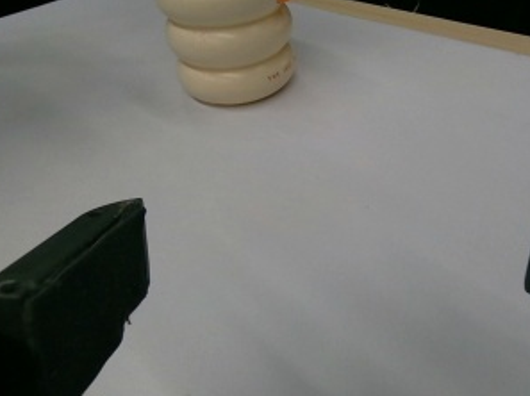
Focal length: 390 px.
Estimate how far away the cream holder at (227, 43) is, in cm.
30.0
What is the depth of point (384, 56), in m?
0.37
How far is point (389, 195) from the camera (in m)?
0.23
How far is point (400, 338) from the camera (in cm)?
17.0
